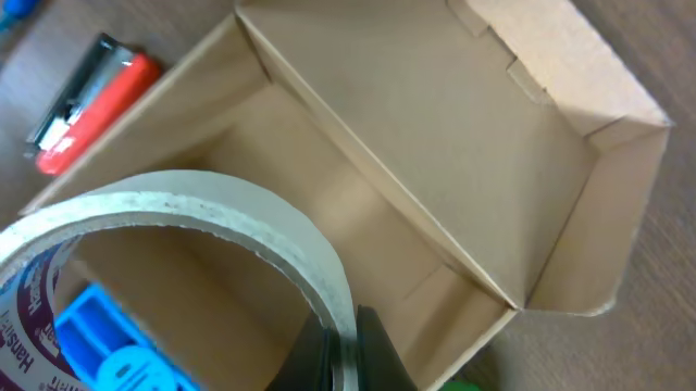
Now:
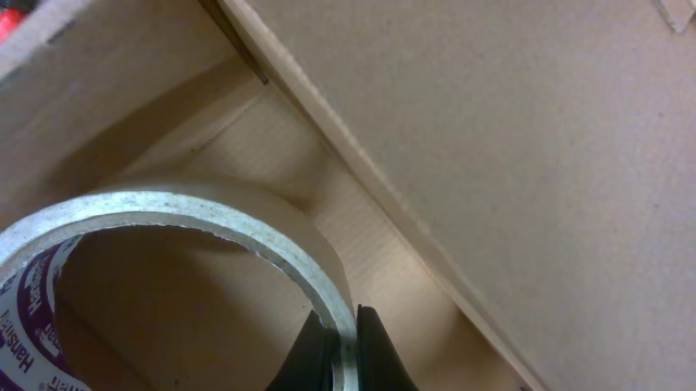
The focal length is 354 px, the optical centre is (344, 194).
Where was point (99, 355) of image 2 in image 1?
[180, 251]
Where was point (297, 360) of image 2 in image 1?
on the gripper
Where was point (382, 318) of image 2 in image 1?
[350, 222]
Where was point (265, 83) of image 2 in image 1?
[272, 83]
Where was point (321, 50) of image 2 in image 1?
[288, 49]
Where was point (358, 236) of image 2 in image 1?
[332, 170]
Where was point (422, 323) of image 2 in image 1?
[376, 224]
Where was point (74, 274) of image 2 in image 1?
hidden
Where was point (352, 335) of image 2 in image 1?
on the gripper
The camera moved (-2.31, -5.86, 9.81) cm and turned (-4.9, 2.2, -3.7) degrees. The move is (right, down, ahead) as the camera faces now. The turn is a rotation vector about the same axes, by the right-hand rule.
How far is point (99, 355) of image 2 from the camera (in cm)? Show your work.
Match in image 1: (180, 251)
Lens distortion: small
Corrected for the turn = (180, 251) rotated by (4.9, -2.2, 3.7) degrees = (162, 210)
Parallax in y = 210 − 355 = -145 px
Pixels from centre = 210 − 194 = 16 px
Depth = (focal length × move down − pixels from centre × move ahead) ÷ parallax = (354 × (-5.86) − 16 × 9.81) ÷ (-145) = (-2074.44 − 156.96) ÷ (-145) = -2231.4 ÷ (-145) = 15.4 cm
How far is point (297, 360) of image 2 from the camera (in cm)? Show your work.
Match in image 1: it moves with the camera, so can't triangulate
Depth ≈ 6.4 cm
